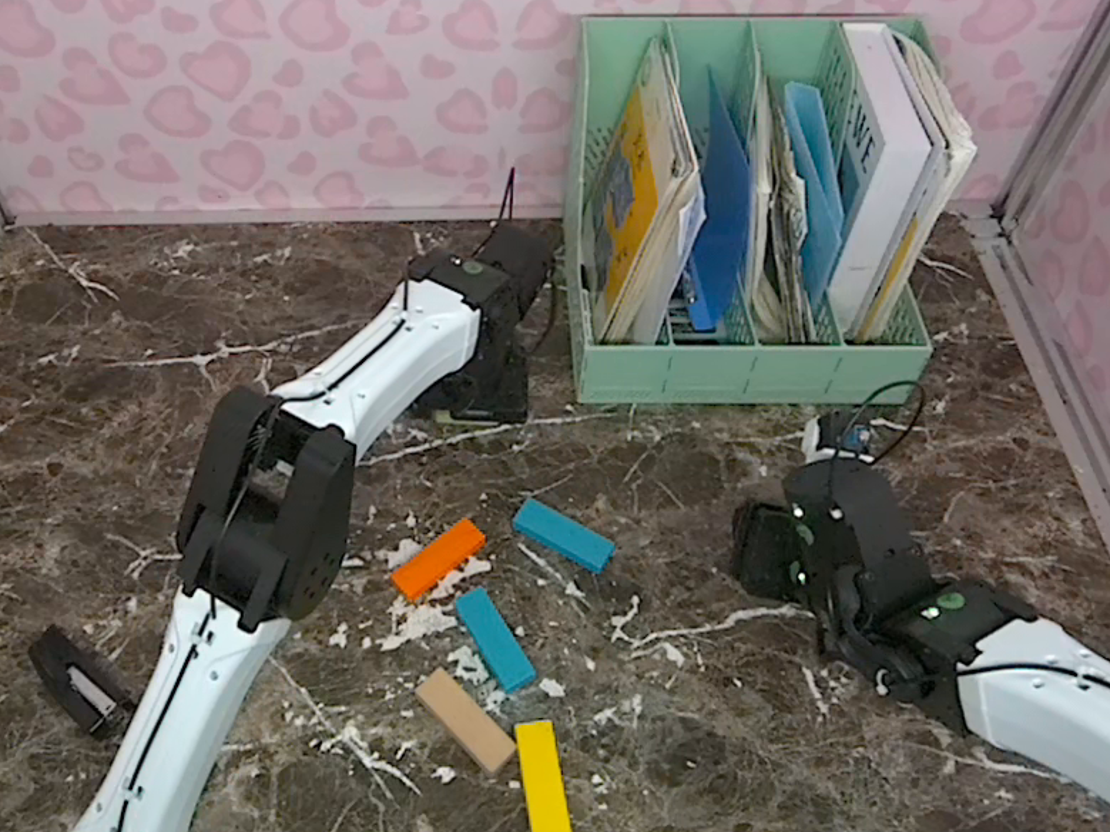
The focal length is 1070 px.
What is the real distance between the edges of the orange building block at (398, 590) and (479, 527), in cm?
9.2
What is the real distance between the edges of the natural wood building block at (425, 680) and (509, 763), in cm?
9.3
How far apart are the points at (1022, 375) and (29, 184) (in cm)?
110.7
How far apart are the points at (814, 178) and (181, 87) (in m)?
0.65
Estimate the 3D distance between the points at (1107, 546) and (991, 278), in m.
0.33
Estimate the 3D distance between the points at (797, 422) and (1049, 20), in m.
0.48
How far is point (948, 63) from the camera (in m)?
1.12
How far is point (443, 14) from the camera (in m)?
1.08
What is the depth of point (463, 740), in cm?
85.3
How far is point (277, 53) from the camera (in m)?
1.11
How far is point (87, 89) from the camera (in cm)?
114.0
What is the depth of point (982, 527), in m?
0.98
